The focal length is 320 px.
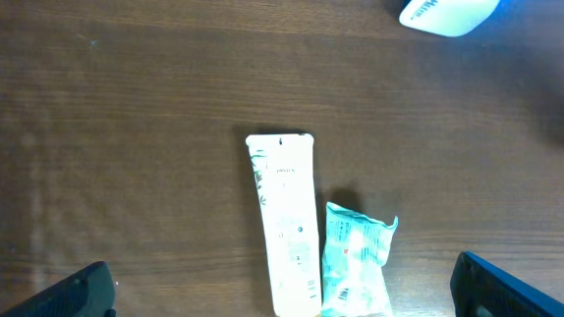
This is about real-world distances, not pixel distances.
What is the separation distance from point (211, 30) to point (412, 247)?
0.342 meters

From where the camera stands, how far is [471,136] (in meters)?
0.399

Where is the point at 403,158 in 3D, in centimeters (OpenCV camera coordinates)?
(14.5, 0.0, 38.4)

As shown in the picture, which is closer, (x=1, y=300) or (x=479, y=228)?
(x=1, y=300)

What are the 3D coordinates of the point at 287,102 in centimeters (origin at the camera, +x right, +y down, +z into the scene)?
(0.6, -6.3, 36.5)

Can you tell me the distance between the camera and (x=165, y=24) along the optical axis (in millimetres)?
348

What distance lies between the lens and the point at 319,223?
364mm

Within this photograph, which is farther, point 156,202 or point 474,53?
point 474,53

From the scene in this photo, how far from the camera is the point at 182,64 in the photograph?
1.143 ft

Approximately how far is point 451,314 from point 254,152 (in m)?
0.263

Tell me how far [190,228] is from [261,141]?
4.78 inches

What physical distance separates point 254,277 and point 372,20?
330 mm

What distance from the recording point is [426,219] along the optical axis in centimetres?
38.5

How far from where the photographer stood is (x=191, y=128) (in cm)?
34.7

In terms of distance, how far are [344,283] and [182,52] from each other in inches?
12.02

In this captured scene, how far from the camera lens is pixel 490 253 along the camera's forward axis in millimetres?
396

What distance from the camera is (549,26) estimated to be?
1.392 feet

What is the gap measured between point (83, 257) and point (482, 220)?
1.519 ft

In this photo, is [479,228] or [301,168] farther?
[479,228]

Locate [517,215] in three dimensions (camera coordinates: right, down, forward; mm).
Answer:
(298, 72, 404)

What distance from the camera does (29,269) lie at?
0.314 metres
